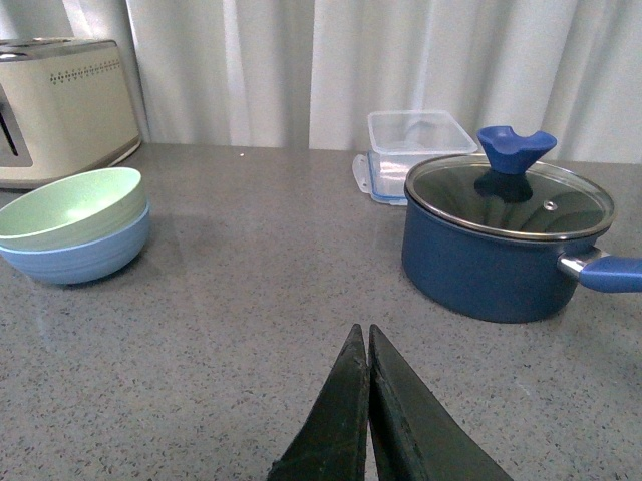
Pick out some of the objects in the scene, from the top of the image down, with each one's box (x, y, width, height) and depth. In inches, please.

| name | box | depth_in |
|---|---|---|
| beige toaster | [0, 38, 140, 150] | 20.6 |
| clear plastic container | [353, 110, 124, 95] | 27.2 |
| blue cooking pot | [402, 126, 240, 197] | 10.9 |
| light green bowl | [0, 167, 147, 84] | 16.6 |
| light blue bowl | [0, 203, 150, 81] | 13.3 |

